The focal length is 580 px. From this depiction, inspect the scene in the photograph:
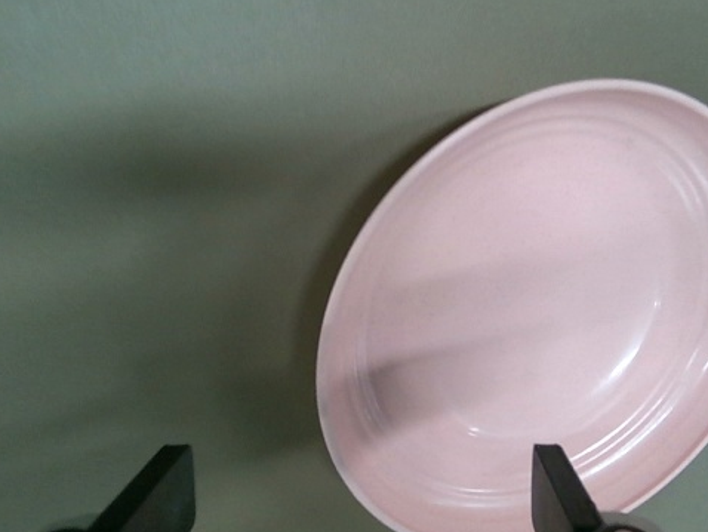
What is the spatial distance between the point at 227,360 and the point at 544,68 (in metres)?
0.154

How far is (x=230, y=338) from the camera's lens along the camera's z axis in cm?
20.6

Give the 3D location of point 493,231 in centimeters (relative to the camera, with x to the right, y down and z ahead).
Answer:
(5.3, -1.3, 21.3)

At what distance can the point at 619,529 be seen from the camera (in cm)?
10.5

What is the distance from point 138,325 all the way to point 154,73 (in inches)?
3.20

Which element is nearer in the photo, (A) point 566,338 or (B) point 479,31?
(B) point 479,31

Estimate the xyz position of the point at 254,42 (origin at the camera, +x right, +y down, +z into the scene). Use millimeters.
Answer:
(-30, -68, 174)

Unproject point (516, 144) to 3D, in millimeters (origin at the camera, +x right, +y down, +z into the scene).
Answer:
(58, -43, 200)

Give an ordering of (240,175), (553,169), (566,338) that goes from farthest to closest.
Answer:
(566,338) → (553,169) → (240,175)

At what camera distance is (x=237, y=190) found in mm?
188

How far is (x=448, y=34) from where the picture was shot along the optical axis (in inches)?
7.34

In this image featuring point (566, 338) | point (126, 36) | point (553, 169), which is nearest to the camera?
point (126, 36)

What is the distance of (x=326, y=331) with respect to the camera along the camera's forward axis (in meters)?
0.188

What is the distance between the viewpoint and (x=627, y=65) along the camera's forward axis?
20.6cm

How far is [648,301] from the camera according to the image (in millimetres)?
241

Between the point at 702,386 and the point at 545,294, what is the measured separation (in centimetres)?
9.2

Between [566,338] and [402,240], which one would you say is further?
[566,338]

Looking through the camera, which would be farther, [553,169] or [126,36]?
[553,169]

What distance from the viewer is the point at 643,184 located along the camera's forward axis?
0.218 metres

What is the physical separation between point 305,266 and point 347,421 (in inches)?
2.35

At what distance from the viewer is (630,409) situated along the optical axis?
0.254 meters

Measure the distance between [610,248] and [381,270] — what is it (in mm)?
98
